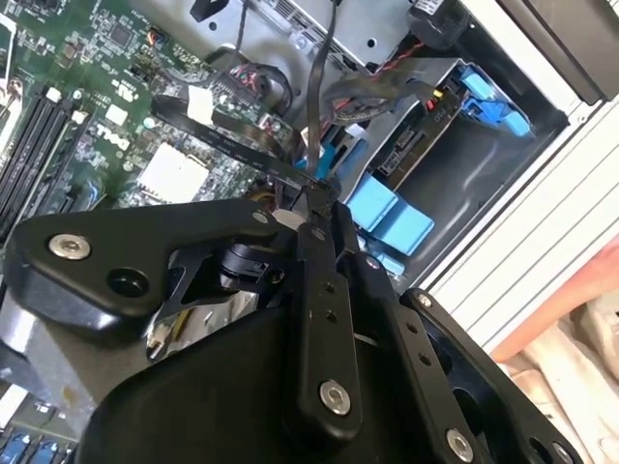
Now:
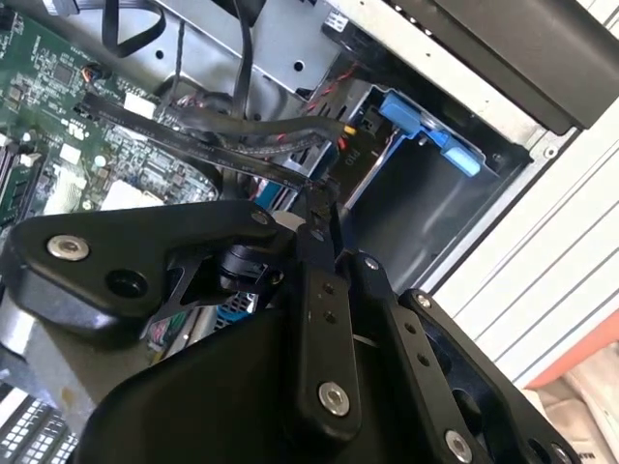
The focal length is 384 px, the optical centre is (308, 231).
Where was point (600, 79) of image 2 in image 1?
out of view
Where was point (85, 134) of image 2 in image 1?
[134, 97]
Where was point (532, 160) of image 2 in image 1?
[569, 124]
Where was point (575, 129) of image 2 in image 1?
[601, 101]
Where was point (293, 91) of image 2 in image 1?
[364, 64]
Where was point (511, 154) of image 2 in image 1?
[546, 120]
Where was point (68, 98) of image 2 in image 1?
[122, 59]
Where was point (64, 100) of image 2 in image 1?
[117, 61]
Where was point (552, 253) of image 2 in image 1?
[529, 228]
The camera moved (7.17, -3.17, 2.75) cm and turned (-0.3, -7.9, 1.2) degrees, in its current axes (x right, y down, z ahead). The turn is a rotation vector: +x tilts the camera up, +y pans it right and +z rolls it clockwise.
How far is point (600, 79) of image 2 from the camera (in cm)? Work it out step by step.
Same point in image 1: out of view, so can't triangulate
Estimated depth ≈ 13.3 cm
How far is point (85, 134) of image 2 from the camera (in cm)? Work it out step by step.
Same point in image 1: (134, 97)
Lens distortion: small
Corrected for the turn = (134, 97) rotated by (0.3, 7.9, -1.2) degrees = (192, 105)
Disparity in x = 192 - 85 = 107 px
Pixels from centre = 192 - 308 = -116 px
Depth = (focal length · move right - pixels from centre · move ahead) / disparity = (384 · 7.17 - (-116) · 2.75) / 107 = (2753.28 - (-319)) / 107 = 3072.28 / 107 = 28.7 cm
